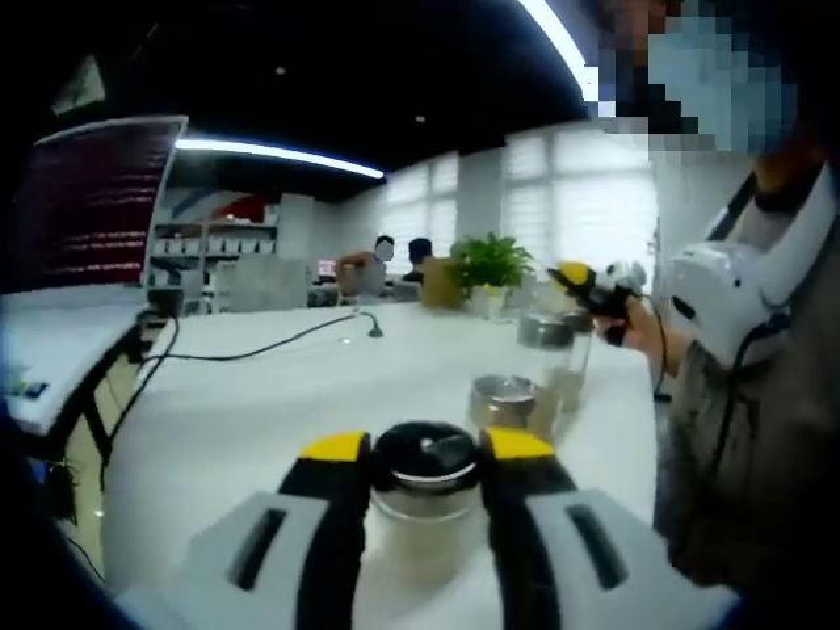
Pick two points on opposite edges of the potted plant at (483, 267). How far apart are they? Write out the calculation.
Actual span ≈ 32.4 cm
Endpoints: (453, 245), (511, 287)
Span in the image = √((511 - 453)² + (287 - 245)²) = 72 px
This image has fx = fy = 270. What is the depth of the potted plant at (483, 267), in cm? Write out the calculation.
Distance from the camera = focal length × actual span / span in the image = 270 × 32.4 / 72 = 121.5 cm
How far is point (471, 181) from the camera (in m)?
3.164
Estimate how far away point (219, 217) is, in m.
3.684
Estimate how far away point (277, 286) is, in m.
1.436
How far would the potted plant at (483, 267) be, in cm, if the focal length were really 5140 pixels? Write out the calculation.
Distance from the camera = focal length × actual span / span in the image = 5140 × 32.4 / 72 = 2313.0 cm
